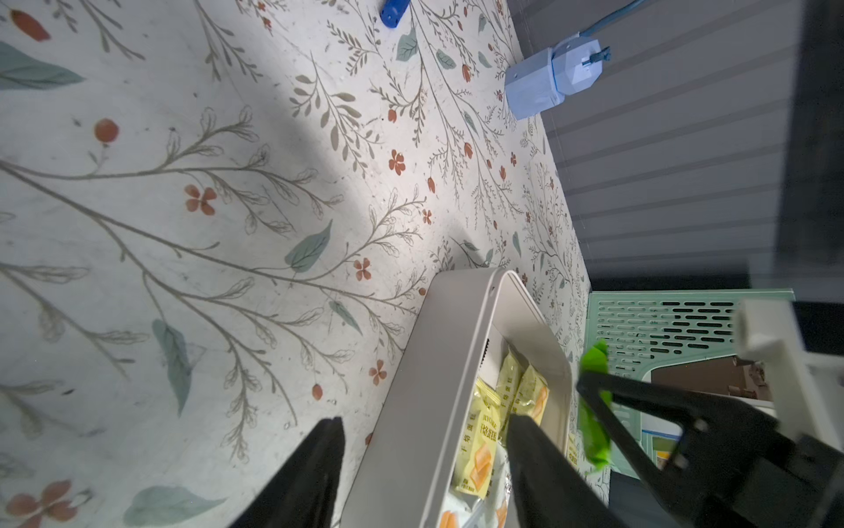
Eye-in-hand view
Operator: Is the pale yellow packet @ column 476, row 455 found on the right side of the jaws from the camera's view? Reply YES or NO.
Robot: YES
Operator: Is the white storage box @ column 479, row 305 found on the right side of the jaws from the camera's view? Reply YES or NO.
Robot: YES
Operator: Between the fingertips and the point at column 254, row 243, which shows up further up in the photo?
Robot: The point at column 254, row 243.
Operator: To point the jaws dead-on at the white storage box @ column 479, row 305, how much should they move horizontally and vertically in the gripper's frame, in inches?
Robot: 1.5 inches to the right and 0.9 inches down.
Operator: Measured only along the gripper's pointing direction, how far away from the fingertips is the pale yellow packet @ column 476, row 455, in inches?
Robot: Approximately 3.2 inches.
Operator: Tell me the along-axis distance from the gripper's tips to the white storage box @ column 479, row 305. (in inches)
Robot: Approx. 3.9 inches.
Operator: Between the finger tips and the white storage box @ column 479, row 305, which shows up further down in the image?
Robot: The finger tips.
